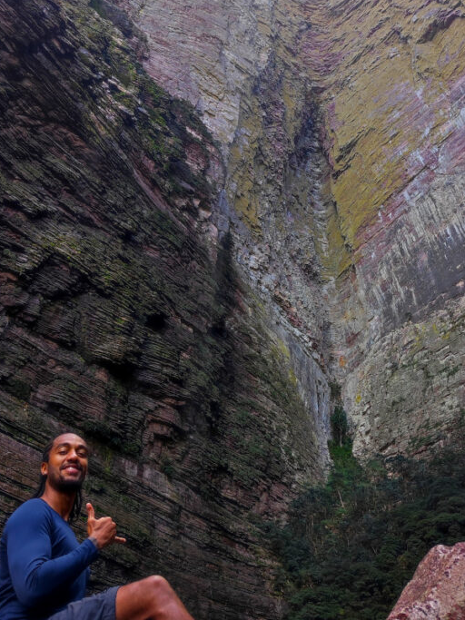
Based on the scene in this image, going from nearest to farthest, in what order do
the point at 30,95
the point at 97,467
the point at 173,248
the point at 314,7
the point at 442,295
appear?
the point at 97,467, the point at 30,95, the point at 173,248, the point at 442,295, the point at 314,7

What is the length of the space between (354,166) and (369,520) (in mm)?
15813

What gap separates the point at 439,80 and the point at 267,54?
29.8ft

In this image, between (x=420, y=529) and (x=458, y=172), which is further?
(x=458, y=172)

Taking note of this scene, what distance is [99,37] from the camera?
14042 millimetres

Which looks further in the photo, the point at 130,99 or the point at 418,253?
the point at 418,253

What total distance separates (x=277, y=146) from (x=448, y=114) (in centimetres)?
682

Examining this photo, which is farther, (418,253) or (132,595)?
(418,253)

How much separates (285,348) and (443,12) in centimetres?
1592

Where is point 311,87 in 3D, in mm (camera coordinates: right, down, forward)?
(4134, -11735, 26301)

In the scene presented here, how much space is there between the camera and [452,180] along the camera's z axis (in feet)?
52.5

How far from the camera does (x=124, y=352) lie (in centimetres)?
842

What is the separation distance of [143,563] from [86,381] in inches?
99.5

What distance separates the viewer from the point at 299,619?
25.1 ft

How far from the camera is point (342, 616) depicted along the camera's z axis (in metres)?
7.39

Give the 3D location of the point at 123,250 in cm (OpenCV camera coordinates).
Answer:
(-202, -111, 953)

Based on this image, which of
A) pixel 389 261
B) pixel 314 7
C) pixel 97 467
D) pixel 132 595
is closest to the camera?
pixel 132 595

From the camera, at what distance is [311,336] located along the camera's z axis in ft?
55.8

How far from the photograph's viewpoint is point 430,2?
21358 millimetres

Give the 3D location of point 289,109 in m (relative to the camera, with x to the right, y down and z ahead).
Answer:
(2.71, -9.60, 23.93)

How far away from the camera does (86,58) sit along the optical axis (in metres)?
12.0

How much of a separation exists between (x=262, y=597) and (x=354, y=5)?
30.7 meters

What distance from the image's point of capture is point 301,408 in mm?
13630
